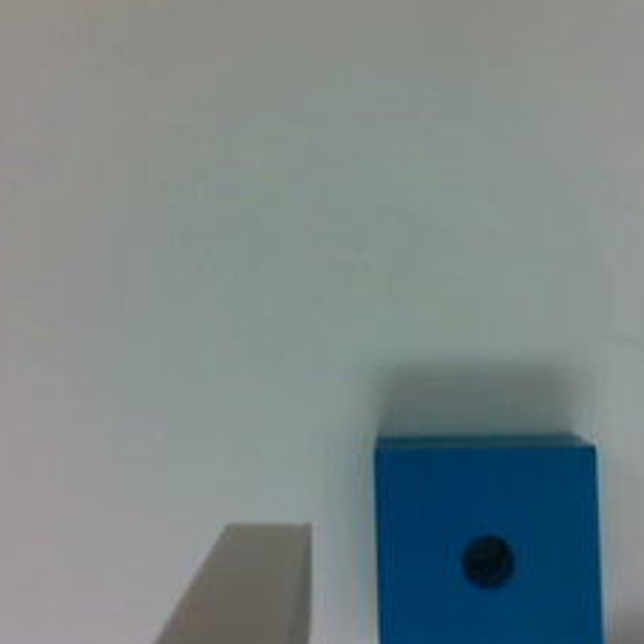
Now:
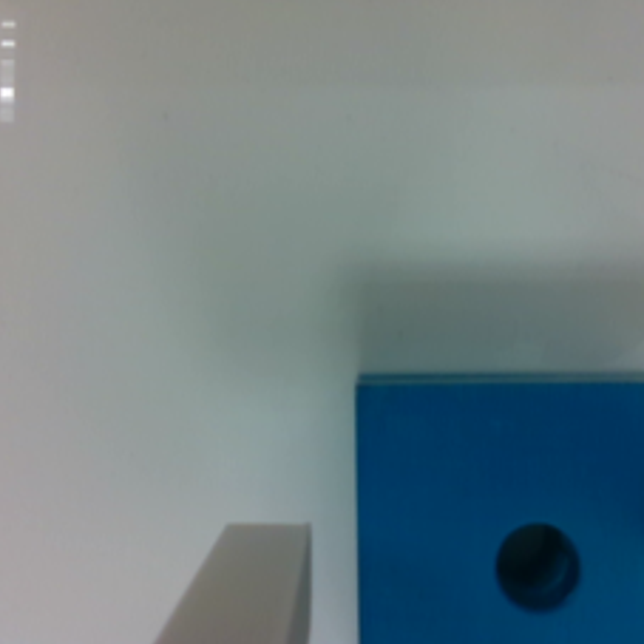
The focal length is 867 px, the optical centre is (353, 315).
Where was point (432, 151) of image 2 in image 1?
[422, 292]
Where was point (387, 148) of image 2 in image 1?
[392, 291]
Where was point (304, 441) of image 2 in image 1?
[342, 480]
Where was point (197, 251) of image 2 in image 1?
[271, 358]
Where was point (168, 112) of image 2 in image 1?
[252, 270]
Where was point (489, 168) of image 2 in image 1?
[459, 302]
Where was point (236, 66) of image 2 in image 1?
[295, 240]
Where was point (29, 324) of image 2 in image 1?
[166, 407]
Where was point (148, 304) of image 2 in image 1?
[241, 393]
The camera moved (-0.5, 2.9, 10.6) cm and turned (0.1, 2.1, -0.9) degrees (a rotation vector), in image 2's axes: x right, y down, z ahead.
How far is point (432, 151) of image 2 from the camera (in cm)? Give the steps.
Same point in image 1: (422, 292)
Lens distortion: small
Corrected for the turn = (422, 292) rotated by (-0.1, -2.1, 0.9) degrees = (390, 294)
Shift in y = 294 - 151 = 143 px
Pixels from centre = 294 - 315 = -21 px
Depth = (focal length * move down - pixels from centre * move ahead) / shift = (867 * 2.9 - (-21) * 10.6) / 143 = (2514.3 - (-222.6)) / 143 = 2736.9 / 143 = 19.1 cm
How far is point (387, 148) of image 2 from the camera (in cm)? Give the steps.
Same point in image 1: (392, 291)
Lens distortion: small
Corrected for the turn = (392, 291) rotated by (-0.1, -2.1, 0.9) degrees = (361, 293)
Shift in y = 293 - 148 = 145 px
Pixels from centre = 293 - 315 = -22 px
Depth = (focal length * move down - pixels from centre * move ahead) / shift = (867 * 2.9 - (-22) * 10.6) / 145 = (2514.3 - (-233.2)) / 145 = 2747.5 / 145 = 18.9 cm
